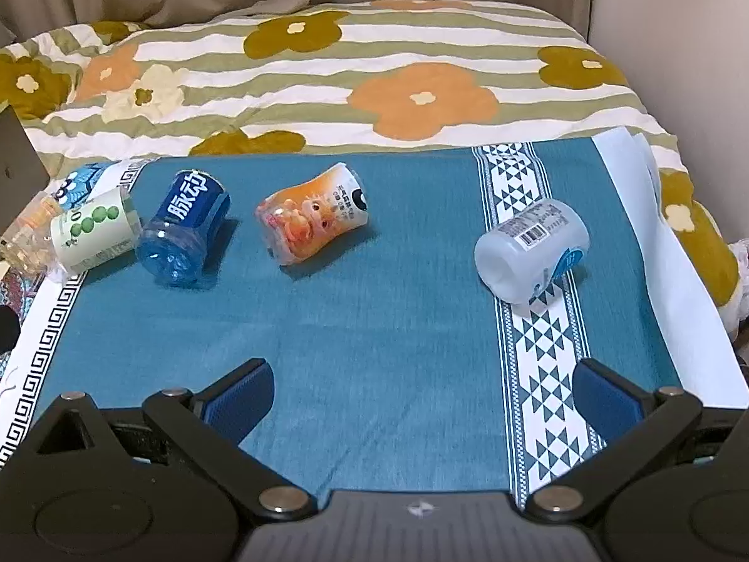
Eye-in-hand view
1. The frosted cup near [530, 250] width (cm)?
6.1 cm
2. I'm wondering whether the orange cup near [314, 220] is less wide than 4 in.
Yes
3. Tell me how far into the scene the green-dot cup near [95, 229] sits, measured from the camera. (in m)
0.351 m
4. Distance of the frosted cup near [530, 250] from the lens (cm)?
32.7 cm
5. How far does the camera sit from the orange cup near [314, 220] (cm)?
36.1 cm
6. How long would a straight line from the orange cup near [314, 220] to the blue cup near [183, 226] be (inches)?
4.3 in
